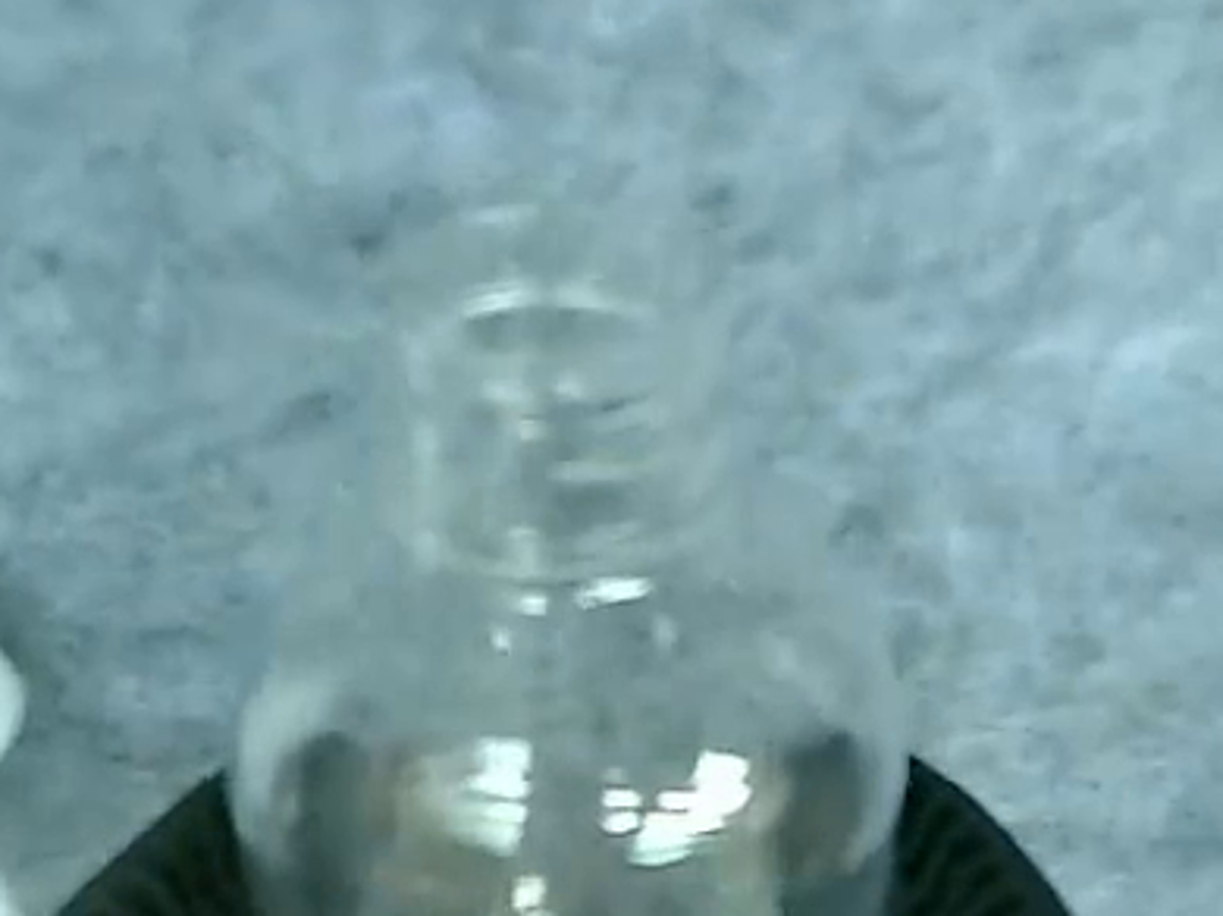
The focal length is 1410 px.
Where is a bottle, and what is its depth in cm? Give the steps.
Pixel: (569, 770)
Opposite edges: (243, 719), (895, 719)
Apparent size = 895 - 243 = 652 px
Actual size ≈ 4.7 cm
Depth = focal length × actual size / apparent size = 1410 × 4.7 / 652 = 10.2 cm
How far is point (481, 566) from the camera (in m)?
0.09
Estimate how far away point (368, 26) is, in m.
0.08
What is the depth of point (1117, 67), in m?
0.08
